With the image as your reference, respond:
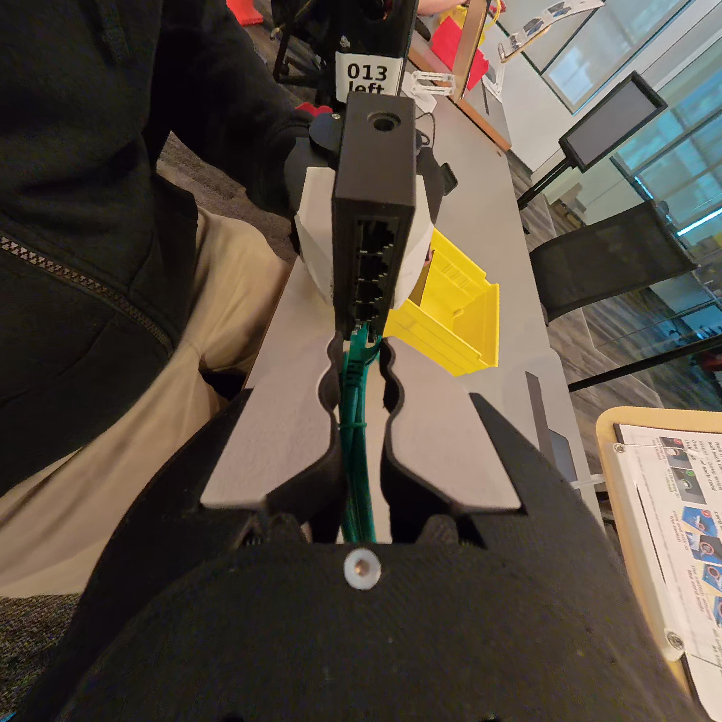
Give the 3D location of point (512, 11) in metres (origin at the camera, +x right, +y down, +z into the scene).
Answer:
(1.684, -3.876, 3.362)

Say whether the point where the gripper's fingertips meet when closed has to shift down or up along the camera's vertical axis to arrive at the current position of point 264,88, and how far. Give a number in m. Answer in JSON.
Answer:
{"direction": "up", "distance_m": 0.248}

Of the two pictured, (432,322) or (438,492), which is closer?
(438,492)

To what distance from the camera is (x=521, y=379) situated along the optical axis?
69.1 centimetres

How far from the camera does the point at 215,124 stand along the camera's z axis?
291mm

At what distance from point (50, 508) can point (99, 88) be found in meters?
0.302

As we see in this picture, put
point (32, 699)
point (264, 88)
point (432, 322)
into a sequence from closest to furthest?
1. point (32, 699)
2. point (264, 88)
3. point (432, 322)

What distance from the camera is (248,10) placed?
1.985 m

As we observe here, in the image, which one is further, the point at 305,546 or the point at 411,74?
the point at 411,74

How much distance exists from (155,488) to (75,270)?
177 millimetres

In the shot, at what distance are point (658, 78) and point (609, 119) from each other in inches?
151.50

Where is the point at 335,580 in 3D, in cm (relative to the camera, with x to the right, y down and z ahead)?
(-0.4, 3.5, 4.8)

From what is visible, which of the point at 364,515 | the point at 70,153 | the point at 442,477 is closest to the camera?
the point at 442,477

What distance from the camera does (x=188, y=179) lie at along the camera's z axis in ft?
4.208

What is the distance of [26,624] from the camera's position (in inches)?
24.26

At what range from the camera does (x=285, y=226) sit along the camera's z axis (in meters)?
1.471

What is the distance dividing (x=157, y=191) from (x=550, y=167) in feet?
18.720

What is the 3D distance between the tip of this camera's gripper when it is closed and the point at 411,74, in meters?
1.522

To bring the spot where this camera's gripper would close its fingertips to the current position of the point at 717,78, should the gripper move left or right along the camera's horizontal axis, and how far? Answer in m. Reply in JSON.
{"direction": "right", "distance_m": 4.065}

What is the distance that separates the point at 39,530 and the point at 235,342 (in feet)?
0.839

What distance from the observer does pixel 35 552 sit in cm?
24.8

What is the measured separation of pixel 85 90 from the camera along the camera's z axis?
0.158 metres

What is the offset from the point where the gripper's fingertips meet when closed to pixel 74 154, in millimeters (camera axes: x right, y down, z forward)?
(-154, -100, 19)

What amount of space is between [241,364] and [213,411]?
0.349ft

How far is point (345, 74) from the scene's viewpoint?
0.600 ft

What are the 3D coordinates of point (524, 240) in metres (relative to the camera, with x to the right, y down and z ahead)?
(0.604, -0.447, 1.122)
